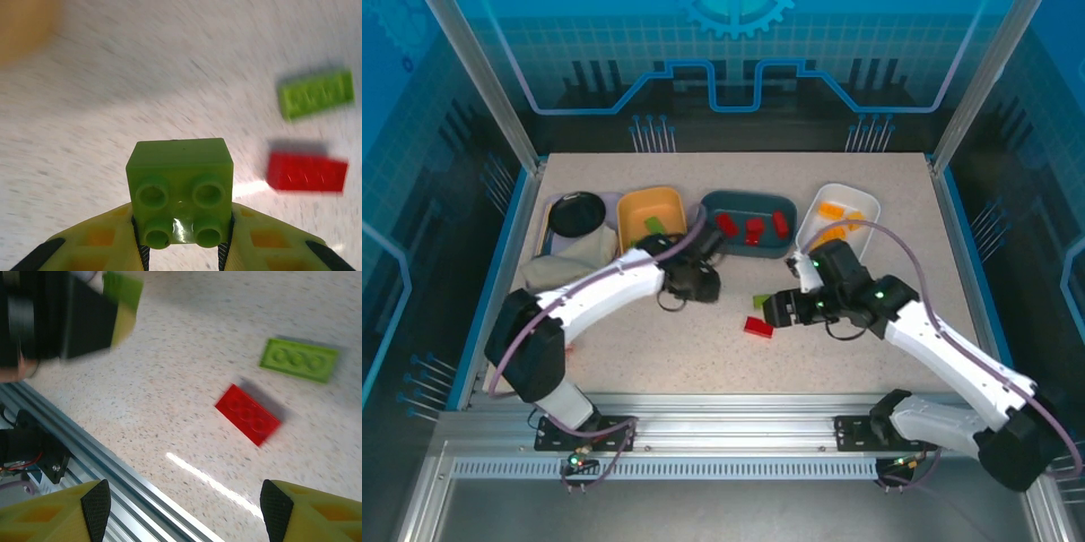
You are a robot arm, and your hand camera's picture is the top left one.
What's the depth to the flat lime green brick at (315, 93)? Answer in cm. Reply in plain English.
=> In camera coordinates, the flat lime green brick at (315, 93) has a depth of 19.2 cm.
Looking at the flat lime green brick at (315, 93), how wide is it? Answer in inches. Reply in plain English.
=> Width-wise, the flat lime green brick at (315, 93) comes in at 1.4 in.
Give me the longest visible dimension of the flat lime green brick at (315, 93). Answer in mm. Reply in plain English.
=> The object referred to as the flat lime green brick at (315, 93) is roughly 65 mm long.
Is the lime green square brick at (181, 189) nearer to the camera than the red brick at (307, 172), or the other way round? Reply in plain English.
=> Of the red brick at (307, 172) and the lime green square brick at (181, 189), the shallower in depth is the lime green square brick.
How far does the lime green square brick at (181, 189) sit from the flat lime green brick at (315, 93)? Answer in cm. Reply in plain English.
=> As the crow flies, the flat lime green brick at (315, 93) to the lime green square brick at (181, 189) is 18.0 cm.
